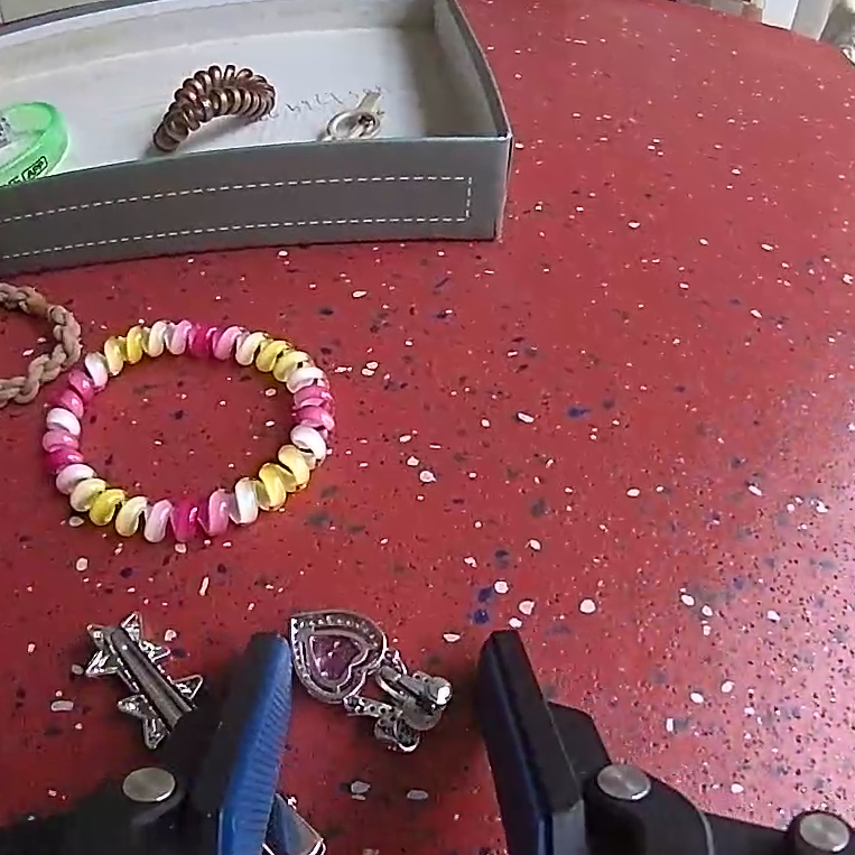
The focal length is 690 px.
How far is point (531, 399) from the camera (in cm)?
16.8
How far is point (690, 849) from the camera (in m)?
0.062
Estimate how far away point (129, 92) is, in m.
0.277
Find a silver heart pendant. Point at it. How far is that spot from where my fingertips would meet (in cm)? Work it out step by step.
Where the fingertips would meet: at (386, 673), depth ≈ 12.9 cm
Silver heart pendant: at (340, 646), depth ≈ 13.0 cm
Forward = object depth - fingertip depth = 13.0 - 12.9 = 0.1 cm
Right of the fingertips ≈ -0.9 cm
Down from the fingertips ≈ -0.5 cm
Distance = √(forward² + right² + down²) = √(0.1² + (-0.9)² + (-0.5)²) = 1.0 cm
